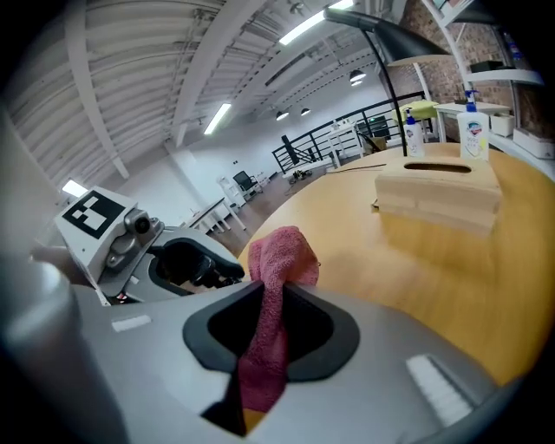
the surface at (x=290, y=295)/the surface at (x=234, y=125) farther from lens = the surface at (x=234, y=125)
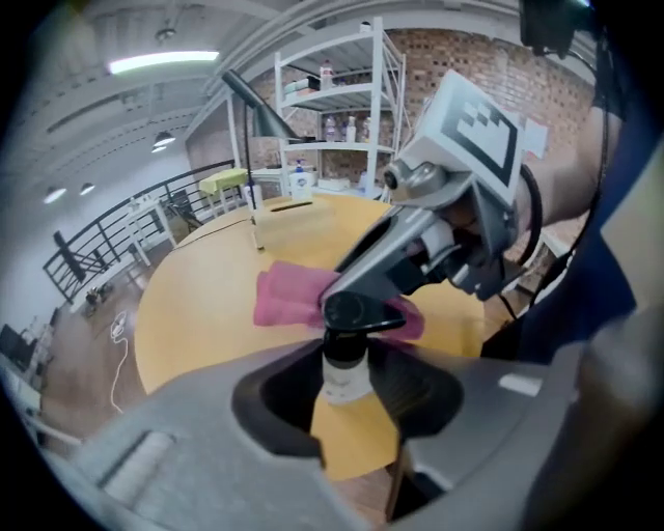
the surface at (x=264, y=141)/the surface at (x=339, y=231) farther from lens = the surface at (x=264, y=141)
